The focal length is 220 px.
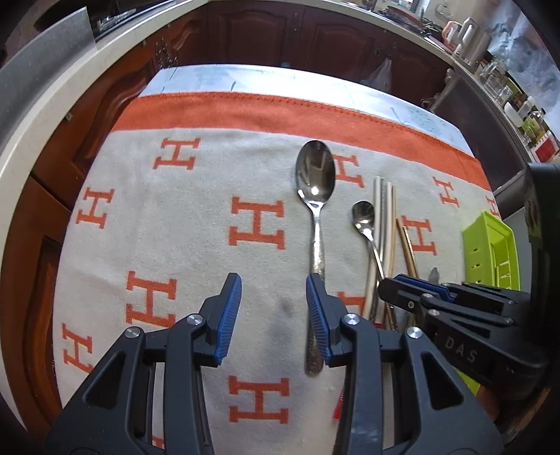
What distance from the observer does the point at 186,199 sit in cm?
18.1

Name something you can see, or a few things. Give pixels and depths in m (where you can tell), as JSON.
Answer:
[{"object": "counter", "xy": [297, 78], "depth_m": 0.295}, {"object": "small spoon", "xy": [366, 223], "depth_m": 0.190}, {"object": "grey blanket", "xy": [196, 245], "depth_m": 0.166}, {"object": "lime-green utensil tray", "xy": [490, 248]}, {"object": "large spoon", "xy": [316, 223], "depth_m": 0.185}]

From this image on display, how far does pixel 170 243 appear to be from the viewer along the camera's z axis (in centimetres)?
16.4

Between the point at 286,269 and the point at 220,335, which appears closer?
the point at 220,335

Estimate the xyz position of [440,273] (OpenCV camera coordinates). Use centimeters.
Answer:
(18.4, 5.9, 18.1)

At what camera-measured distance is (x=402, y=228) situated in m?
0.195

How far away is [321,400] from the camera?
0.124m

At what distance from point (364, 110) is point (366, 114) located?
0.067 ft

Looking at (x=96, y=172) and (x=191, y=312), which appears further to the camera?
(x=96, y=172)

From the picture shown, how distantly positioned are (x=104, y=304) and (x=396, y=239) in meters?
0.280

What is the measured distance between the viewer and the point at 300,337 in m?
0.146

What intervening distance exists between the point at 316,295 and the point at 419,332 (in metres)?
0.051

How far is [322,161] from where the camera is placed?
18.9 centimetres

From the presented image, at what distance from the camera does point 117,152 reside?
0.638 feet

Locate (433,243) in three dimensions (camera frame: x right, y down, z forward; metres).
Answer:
(0.180, 0.027, 0.194)

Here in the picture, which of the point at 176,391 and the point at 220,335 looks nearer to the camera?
the point at 176,391

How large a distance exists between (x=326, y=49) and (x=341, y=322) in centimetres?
94.4

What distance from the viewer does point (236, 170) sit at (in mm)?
199
